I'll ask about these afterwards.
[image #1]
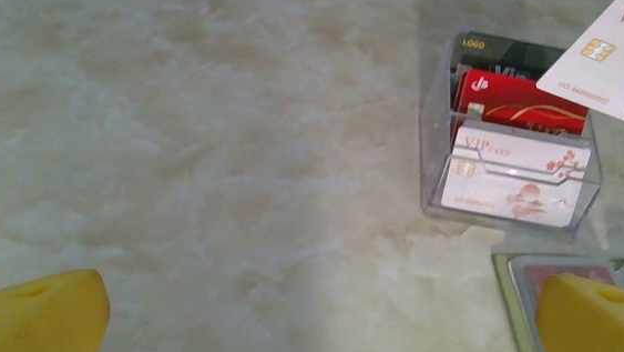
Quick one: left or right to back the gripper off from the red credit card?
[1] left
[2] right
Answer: 1
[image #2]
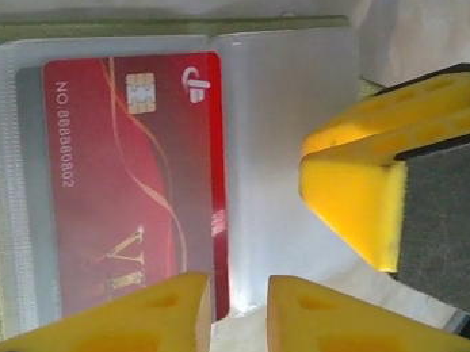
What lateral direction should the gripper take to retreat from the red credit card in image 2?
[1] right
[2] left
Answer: 1
